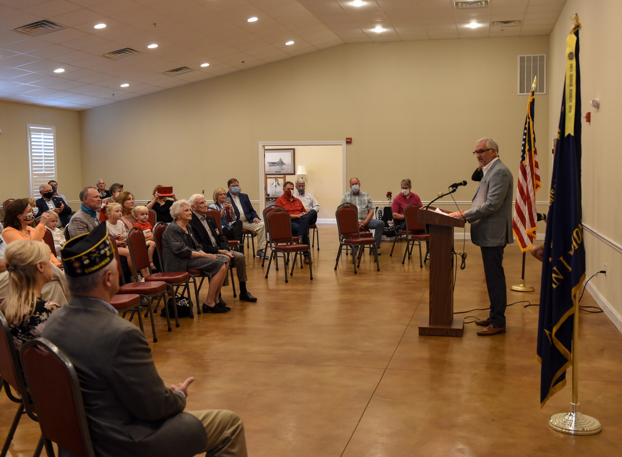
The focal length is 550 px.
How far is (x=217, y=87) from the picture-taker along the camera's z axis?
41.4ft

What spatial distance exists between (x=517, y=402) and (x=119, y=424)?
241 cm

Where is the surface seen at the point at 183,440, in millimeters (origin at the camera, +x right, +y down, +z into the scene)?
(-428, 710, 1861)

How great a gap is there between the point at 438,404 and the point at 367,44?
32.0 ft

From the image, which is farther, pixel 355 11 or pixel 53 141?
pixel 53 141

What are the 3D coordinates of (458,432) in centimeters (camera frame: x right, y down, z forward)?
(78, 107, 291)

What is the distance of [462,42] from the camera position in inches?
440

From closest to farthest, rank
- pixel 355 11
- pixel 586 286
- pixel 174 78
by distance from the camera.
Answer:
pixel 586 286 < pixel 355 11 < pixel 174 78

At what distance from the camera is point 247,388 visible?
3.60 metres

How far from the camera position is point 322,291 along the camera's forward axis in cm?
659

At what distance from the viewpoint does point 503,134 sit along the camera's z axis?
11078mm

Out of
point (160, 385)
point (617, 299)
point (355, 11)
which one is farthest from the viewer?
point (355, 11)

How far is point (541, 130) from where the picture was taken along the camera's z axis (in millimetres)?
10891

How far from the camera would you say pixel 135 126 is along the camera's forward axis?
43.9 feet

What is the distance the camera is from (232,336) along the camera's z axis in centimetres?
480

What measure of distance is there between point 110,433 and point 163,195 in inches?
273

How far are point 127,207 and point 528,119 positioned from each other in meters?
4.84

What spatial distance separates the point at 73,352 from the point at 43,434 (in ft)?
1.73

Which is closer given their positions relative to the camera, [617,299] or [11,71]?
[617,299]

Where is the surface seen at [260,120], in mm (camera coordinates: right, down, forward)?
(-1125, -2422, 12430)

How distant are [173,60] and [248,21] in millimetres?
2132

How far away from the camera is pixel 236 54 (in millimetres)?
10977

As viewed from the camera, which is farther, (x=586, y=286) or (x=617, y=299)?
(x=586, y=286)
